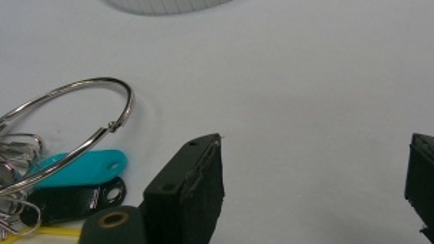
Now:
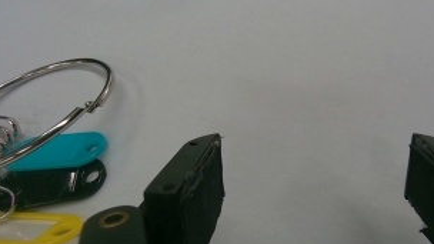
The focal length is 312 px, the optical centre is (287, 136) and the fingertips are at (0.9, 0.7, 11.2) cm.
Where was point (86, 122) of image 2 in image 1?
[108, 141]
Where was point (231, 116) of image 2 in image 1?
[241, 129]
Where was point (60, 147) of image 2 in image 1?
[83, 165]
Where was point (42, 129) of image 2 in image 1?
[65, 146]
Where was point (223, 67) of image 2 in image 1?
[236, 84]
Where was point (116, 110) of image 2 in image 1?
[136, 128]
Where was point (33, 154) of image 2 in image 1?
[59, 173]
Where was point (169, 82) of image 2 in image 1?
[186, 100]
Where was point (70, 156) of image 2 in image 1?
[92, 173]
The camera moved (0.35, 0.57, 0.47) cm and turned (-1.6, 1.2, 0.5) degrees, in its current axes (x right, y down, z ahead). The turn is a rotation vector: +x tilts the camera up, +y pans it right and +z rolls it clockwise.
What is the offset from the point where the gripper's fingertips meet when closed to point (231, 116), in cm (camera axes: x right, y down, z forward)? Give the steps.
Match in image 1: (241, 129)
Lens distortion: small
Without the rotation = (241, 129) rotated by (1.6, -1.2, -0.5) degrees = (234, 121)
Shift in y = 121 - 116 = 5 px, too small to triangulate
Estimated depth ≈ 16.0 cm
Right of the camera = (x - centre x) * depth / focal length = (231 - 287) * 16.0 / 312 = -2.9 cm
Down from the camera = (y - centre y) * depth / focal length = (116 - 136) * 16.0 / 312 = -1.0 cm
Offset = (right, down, depth) - fingertips = (-2.9, -1.0, 16.0) - (0.9, 0.7, 11.2) = (-3.8, -1.7, 4.8) cm
Between the fingers? no
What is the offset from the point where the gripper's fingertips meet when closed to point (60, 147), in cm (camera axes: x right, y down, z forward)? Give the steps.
Match in image 1: (83, 165)
Lens distortion: small
Without the rotation = (83, 165) rotated by (1.6, -1.2, -0.5) degrees = (74, 158)
Shift in x = 74 - 60 = 14 px
Pixels from centre = 74 - 287 = -213 px
Depth = (focal length * move right - pixels from centre * move ahead) / shift = (312 * 0.35 - (-213) * 0.47) / 14 = (109.2 - (-100.11)) / 14 = 209.31 / 14 = 15.0 cm
Right of the camera ≈ -11.1 cm
Down from the camera ≈ 0.5 cm
Offset = (right, down, depth) - fingertips = (-11.1, 0.5, 15.0) - (0.9, 0.7, 11.2) = (-12.0, -0.2, 3.8) cm
Between the fingers? no
